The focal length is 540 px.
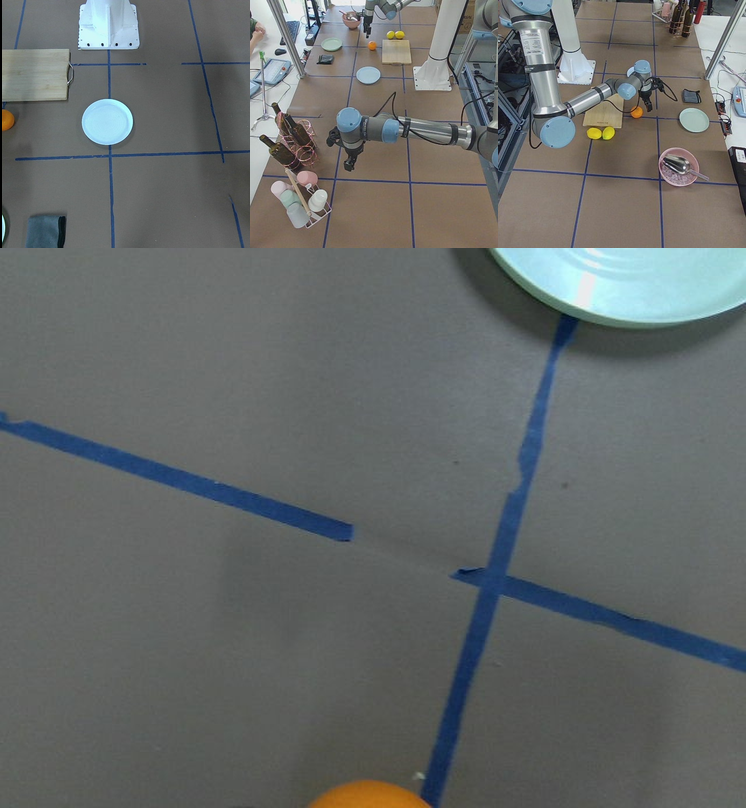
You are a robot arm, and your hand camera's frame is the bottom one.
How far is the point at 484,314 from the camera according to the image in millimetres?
285

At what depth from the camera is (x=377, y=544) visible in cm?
26.6

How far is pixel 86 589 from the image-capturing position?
268mm

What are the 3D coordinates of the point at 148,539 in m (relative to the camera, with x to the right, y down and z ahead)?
(-0.114, 0.007, 0.271)

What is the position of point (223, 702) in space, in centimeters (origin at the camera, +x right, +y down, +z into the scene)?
(-7.2, 8.4, 25.6)

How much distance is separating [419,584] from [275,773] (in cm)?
11.0

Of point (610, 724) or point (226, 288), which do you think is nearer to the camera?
point (610, 724)

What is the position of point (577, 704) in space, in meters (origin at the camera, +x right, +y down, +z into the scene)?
(0.094, 0.082, 0.249)

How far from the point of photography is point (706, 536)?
260 mm

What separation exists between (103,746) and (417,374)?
0.24 m

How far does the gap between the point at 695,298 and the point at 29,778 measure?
40.3cm

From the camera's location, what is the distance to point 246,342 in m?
0.29

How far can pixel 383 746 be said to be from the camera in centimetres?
24.9

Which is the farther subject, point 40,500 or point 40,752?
point 40,500

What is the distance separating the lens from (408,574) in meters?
0.26

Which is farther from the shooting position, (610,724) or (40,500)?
(40,500)

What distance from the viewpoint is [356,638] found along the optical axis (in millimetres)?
258

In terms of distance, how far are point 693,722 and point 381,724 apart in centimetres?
14.3

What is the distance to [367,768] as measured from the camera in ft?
0.81

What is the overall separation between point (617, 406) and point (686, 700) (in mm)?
144

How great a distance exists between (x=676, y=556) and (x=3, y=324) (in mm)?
373
